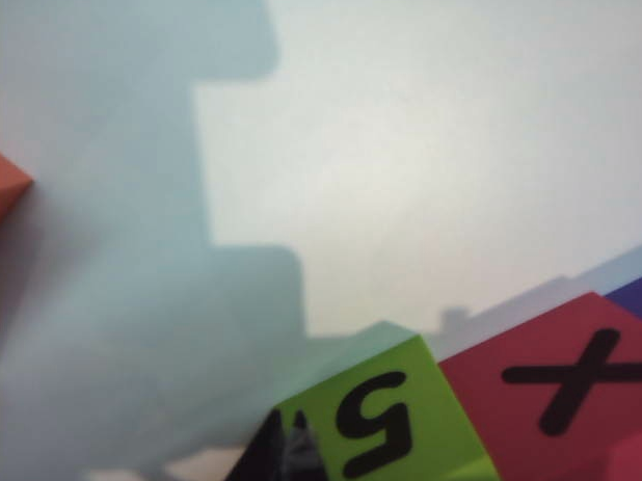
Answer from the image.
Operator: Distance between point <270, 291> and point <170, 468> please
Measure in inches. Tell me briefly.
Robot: 2.5in or so.
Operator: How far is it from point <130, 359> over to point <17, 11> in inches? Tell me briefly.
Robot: approx 3.5in
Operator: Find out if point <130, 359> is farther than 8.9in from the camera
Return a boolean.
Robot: False
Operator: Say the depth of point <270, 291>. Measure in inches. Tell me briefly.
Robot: About 5.1in from the camera.
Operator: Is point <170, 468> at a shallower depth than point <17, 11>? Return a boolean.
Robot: False
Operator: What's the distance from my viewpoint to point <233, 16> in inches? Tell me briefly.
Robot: It's roughly 4.3in from the lens.
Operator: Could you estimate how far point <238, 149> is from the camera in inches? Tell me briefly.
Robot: Approximately 4.7in.
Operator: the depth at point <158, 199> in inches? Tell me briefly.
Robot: Depth: 4.8in.
